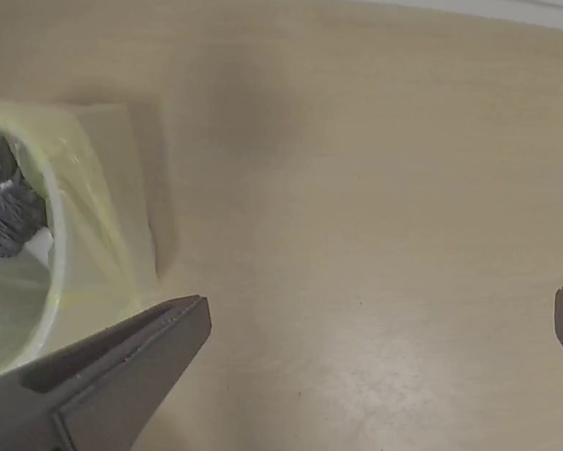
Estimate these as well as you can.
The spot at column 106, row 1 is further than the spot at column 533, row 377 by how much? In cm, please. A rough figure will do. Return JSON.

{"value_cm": 11}

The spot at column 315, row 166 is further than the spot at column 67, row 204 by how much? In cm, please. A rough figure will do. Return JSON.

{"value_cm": 22}

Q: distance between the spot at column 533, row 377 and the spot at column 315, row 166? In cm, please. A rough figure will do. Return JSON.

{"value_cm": 42}

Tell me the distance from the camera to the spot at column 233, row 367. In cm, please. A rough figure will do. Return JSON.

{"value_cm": 50}

